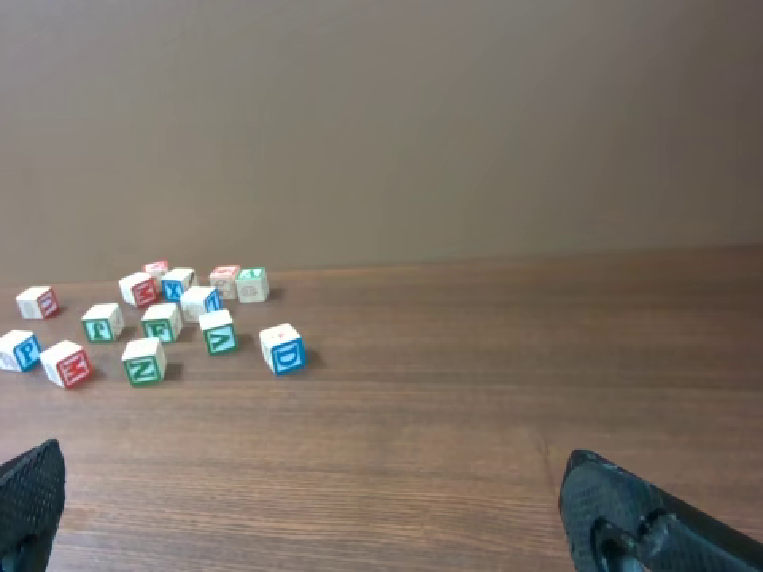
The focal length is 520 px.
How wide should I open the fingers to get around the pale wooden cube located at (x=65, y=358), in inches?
1.5 in
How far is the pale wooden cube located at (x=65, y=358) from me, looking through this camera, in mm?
475 mm
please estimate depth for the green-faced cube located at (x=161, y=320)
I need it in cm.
52.2 cm
